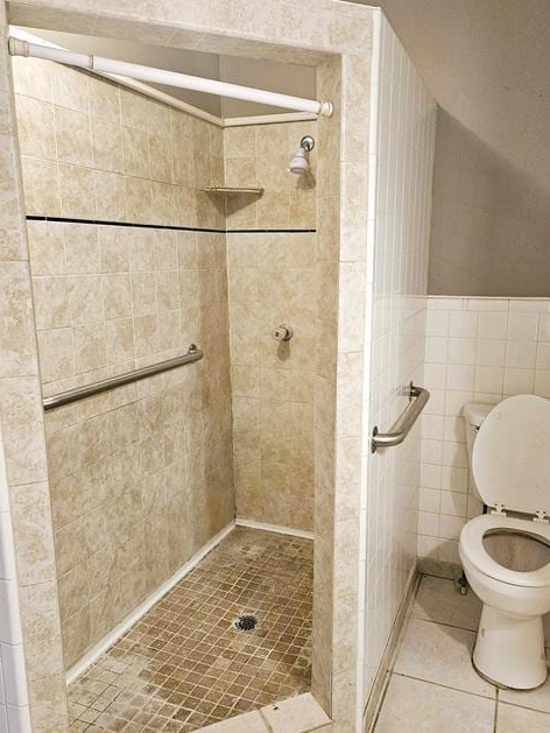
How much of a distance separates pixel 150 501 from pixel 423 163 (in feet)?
5.35

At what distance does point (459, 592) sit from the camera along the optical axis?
8.08ft

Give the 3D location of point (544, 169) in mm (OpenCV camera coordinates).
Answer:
(1006, -734, 2183)

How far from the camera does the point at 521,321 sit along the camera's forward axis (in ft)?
7.48

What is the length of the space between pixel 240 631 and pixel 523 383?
1.45 m

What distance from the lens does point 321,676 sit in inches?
67.7

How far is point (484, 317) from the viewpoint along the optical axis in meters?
2.34

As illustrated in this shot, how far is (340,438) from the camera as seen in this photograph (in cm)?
155

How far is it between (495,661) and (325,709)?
2.16ft

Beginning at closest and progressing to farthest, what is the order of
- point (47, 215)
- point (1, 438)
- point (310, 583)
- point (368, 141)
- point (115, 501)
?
1. point (1, 438)
2. point (368, 141)
3. point (47, 215)
4. point (115, 501)
5. point (310, 583)

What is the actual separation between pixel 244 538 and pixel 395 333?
4.90 feet

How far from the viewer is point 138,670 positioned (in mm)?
1987

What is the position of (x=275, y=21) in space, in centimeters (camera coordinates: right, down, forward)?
(0, -77, 133)

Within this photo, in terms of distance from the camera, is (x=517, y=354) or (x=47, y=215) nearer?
(x=47, y=215)

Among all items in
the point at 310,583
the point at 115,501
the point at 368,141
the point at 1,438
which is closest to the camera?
the point at 1,438

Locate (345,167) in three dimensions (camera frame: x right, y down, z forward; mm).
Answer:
(172, -485, 1433)

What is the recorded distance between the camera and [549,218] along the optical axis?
2206 mm

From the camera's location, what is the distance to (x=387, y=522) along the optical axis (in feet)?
6.33

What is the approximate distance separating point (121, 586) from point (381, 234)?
1.56 meters

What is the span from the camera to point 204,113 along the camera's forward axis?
2480 mm

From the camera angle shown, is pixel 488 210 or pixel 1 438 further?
pixel 488 210

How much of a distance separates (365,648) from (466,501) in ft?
3.30

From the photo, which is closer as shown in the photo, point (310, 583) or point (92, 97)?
point (92, 97)
